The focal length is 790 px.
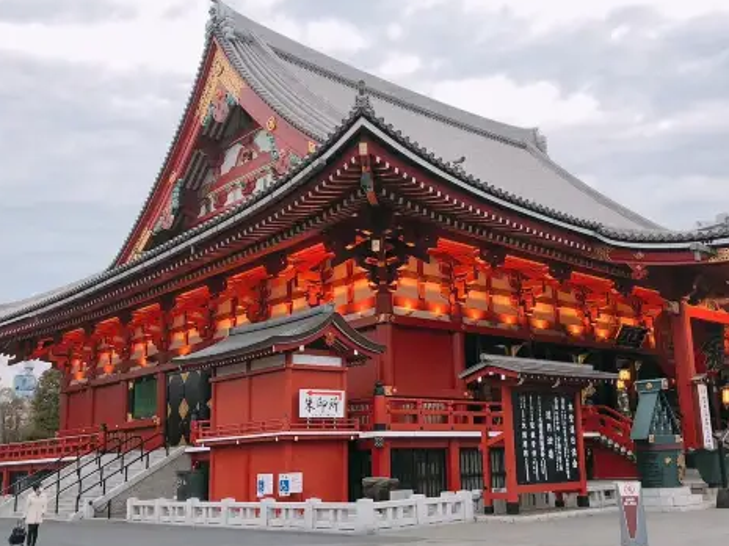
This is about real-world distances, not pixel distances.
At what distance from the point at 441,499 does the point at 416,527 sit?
1.10 metres

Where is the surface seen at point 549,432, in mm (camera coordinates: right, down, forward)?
(4095, 3524, 17285)

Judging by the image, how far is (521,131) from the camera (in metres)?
41.6

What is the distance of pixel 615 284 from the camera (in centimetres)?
2580

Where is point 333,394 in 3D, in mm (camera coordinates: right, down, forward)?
(-718, 2806, 18357)

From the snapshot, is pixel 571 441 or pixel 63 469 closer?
pixel 571 441

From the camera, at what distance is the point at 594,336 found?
86.5 feet

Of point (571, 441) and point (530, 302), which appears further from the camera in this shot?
point (530, 302)

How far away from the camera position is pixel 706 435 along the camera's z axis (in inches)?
782

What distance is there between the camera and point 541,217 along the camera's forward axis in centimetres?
2053

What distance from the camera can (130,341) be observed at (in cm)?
3188

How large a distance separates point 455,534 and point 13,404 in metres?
69.8

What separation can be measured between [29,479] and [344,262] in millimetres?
14622

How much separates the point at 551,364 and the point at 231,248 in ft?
31.5

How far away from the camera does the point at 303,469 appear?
17690mm

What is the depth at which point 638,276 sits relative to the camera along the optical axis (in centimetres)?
2268

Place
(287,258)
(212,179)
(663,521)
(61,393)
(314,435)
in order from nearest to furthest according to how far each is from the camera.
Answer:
(663,521) → (314,435) → (287,258) → (212,179) → (61,393)

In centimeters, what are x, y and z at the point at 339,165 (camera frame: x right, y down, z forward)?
(-54, -233, 1735)

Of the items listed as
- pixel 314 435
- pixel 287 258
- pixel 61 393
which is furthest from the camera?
pixel 61 393

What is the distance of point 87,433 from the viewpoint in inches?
1270

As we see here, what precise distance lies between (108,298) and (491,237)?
14617 millimetres

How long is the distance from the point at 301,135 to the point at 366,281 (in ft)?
19.6

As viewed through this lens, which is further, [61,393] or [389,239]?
[61,393]
